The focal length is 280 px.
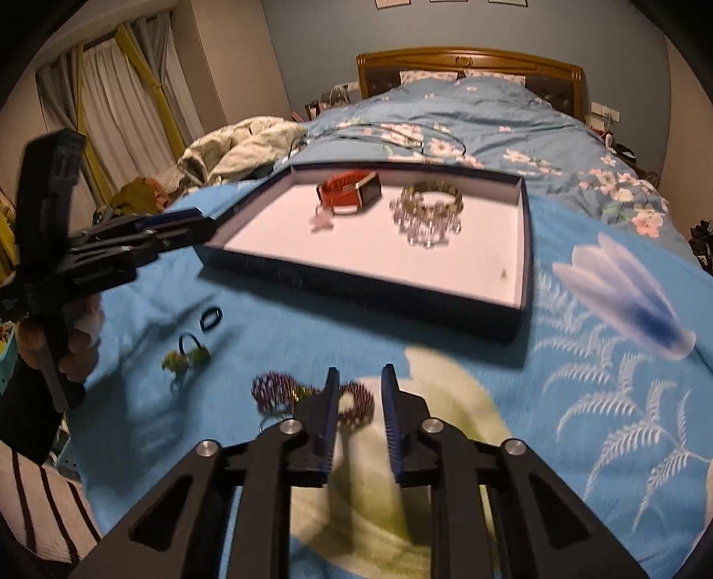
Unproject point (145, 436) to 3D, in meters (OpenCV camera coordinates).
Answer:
(-0.154, 0.093, 0.137)

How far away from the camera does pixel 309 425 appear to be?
0.082 meters

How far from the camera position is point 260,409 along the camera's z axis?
14.5cm

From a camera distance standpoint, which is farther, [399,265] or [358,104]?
[358,104]

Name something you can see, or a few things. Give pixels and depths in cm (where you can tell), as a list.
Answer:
- tray [517,250]: 19.0 cm
- flowered blue blanket [602,401]
- purple beaded bracelet [357,401]

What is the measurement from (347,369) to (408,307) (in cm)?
5.0

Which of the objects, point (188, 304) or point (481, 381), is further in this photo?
point (188, 304)

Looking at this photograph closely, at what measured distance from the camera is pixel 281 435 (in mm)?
72

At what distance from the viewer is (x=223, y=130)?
786mm

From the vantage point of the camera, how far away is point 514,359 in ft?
0.443

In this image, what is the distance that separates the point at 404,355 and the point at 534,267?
0.125 metres

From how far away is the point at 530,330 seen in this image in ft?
0.474

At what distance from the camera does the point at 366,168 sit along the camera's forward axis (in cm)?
29.5

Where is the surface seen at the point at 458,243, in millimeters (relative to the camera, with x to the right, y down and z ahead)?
(82, -53, 208)

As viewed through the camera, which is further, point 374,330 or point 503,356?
point 374,330

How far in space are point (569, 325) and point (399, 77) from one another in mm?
2313

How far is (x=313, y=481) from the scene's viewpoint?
0.214ft

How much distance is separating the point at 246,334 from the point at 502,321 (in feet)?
0.547
